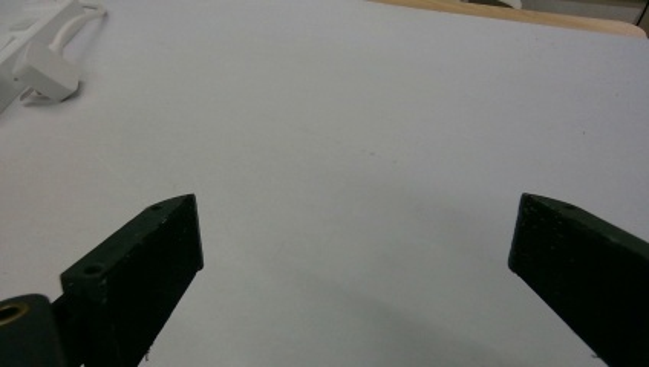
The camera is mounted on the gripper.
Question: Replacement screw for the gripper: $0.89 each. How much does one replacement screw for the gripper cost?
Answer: One replacement screw costs $0.89.

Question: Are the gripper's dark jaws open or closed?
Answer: Open

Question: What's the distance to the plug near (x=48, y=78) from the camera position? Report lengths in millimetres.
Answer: 239 millimetres

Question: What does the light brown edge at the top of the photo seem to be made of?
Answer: Wood

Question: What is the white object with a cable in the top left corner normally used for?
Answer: Connecting to electrical power

